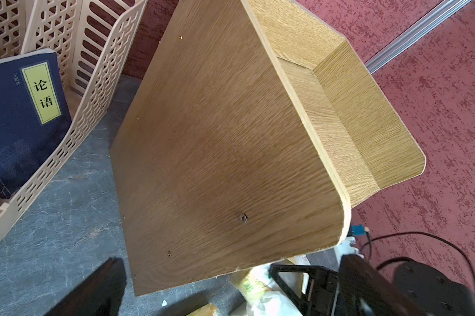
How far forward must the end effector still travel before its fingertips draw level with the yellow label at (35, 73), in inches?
9.7
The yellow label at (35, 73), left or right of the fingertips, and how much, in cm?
left 26.6
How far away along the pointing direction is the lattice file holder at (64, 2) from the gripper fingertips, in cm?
30.9
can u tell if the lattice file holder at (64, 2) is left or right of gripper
left
